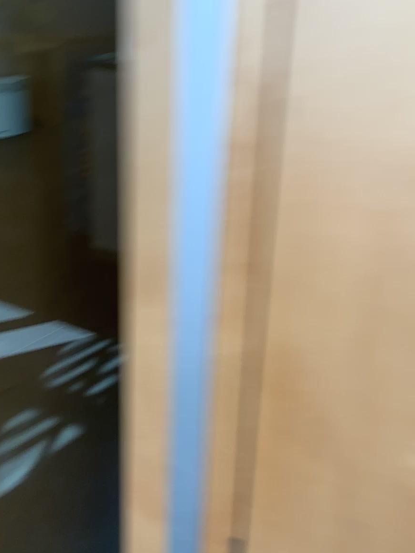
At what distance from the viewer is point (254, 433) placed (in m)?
0.62

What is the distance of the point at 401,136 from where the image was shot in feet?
1.59

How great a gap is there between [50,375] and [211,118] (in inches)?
27.5

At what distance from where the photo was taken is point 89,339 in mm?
1291

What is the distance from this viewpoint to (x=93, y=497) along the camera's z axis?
156 cm

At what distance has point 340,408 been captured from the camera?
57cm

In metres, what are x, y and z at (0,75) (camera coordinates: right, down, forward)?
(-0.29, -0.28, 1.06)

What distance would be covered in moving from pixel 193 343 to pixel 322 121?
0.71 feet

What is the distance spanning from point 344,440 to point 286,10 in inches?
12.2

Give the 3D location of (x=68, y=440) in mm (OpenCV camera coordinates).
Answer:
(-268, 315, 1445)

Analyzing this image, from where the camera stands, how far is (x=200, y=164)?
58 cm

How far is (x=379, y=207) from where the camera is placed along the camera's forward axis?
0.51 m

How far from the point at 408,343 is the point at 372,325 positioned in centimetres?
3

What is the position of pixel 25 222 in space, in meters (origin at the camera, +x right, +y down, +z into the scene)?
(-0.29, -0.09, 1.21)

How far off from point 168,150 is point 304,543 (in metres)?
0.34

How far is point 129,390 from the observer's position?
2.43 ft

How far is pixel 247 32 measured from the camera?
0.52 m
